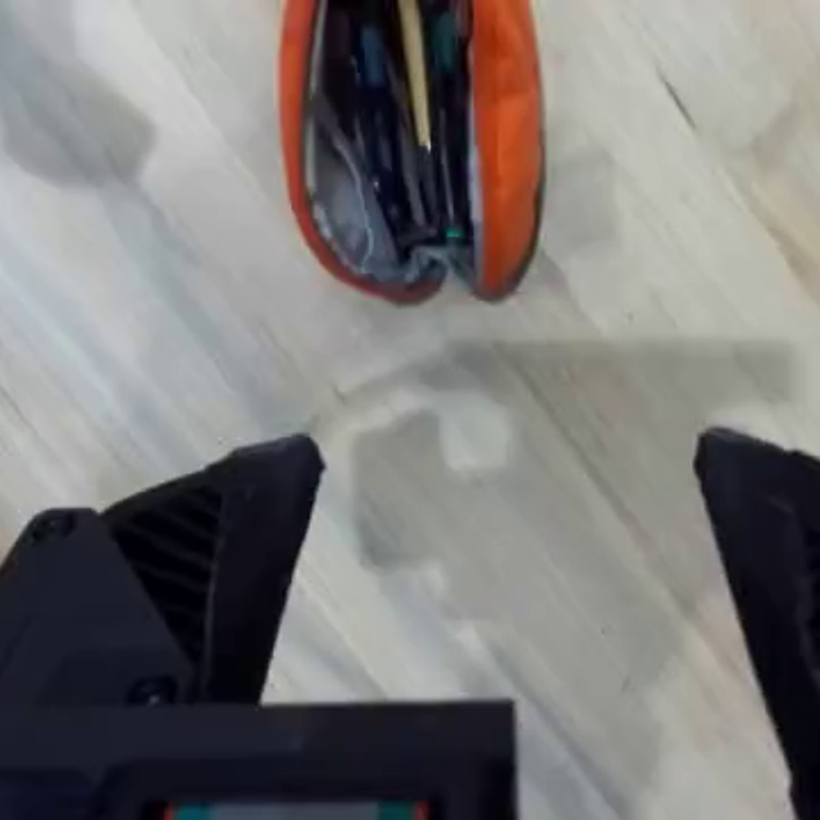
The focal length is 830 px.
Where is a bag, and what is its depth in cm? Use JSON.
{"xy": [408, 71], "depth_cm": 34.4}
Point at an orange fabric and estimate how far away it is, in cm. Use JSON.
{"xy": [504, 35], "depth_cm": 28.4}
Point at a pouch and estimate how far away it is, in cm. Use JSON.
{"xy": [342, 215], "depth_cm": 33.6}
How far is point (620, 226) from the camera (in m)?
0.39
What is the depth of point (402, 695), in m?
0.41
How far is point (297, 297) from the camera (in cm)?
39.3
